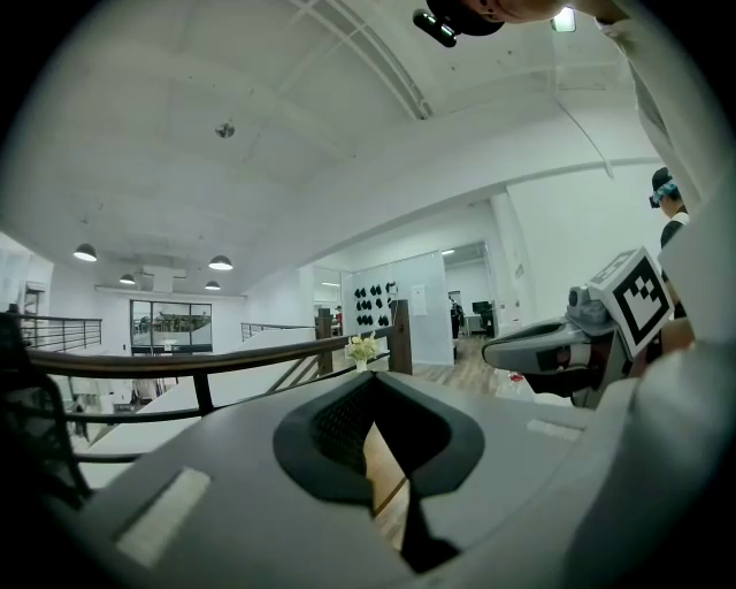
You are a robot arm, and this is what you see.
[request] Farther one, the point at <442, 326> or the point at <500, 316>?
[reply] Between the point at <500, 316> and the point at <442, 326>, the one that lies farther from the camera is the point at <442, 326>.
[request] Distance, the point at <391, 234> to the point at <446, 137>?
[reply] Taking depth into account, the point at <391, 234> and the point at <446, 137> are 2.65 m apart.
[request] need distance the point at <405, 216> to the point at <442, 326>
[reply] Measured in 3D, the distance from the point at <405, 216> to the point at <442, 326> is 2.40 m.
